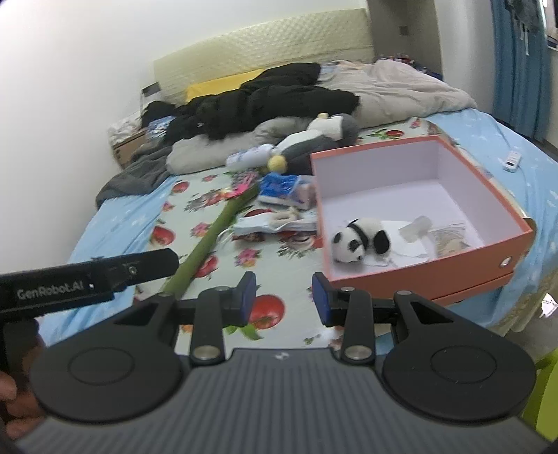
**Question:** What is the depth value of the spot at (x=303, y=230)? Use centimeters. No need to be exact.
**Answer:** Depth: 55 centimeters.

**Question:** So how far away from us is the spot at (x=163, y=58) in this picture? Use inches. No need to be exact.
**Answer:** It's 68 inches away.

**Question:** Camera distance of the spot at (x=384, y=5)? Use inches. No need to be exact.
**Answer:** About 61 inches.

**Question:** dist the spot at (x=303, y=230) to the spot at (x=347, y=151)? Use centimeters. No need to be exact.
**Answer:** Straight line: 20 centimeters.

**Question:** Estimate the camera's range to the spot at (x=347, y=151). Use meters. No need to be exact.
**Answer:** About 0.54 meters.

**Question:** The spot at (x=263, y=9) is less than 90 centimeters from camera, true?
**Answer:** no

